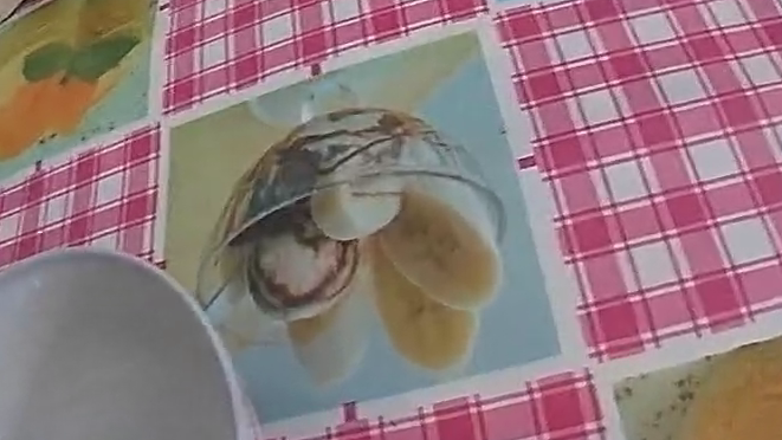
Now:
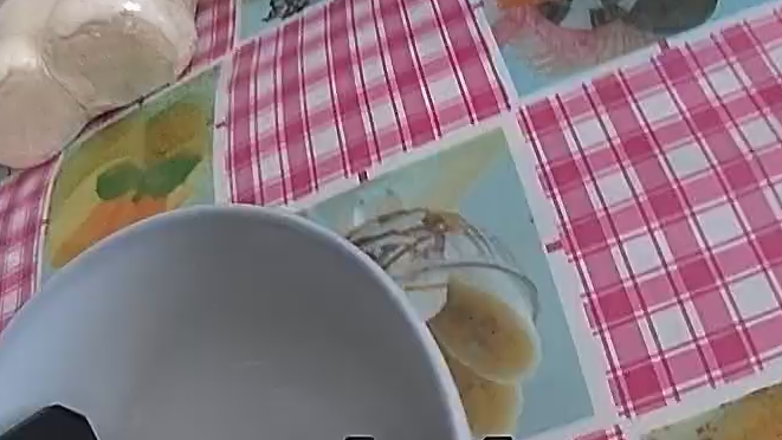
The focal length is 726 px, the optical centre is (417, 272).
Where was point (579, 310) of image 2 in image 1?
[550, 235]
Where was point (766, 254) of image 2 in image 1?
[763, 198]
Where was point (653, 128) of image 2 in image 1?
[646, 50]
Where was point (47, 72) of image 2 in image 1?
out of view
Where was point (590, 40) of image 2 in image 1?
out of view
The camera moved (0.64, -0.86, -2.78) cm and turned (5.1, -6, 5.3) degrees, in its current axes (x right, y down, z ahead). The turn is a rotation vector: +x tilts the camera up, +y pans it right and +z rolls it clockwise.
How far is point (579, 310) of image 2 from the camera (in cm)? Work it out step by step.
Match in image 1: (550, 235)
Lens distortion: small
With the camera's turn undone = (550, 235) rotated by (-5.1, 6, -5.3) degrees = (629, 284)
Shift in x = 629 - 579 = 50 px
Pixels from centre = 629 - 417 = 212 px
Depth = (focal length * move right - pixels from centre * move ahead) / shift = (726 * 0.64 - 212 * (-2.78)) / 50 = (464.64 - (-589.36)) / 50 = 1054 / 50 = 21.1 cm
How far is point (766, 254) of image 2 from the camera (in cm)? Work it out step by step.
Match in image 1: (763, 198)
Lens distortion: too large to triangulate
Depth by eye ~ 19.9 cm
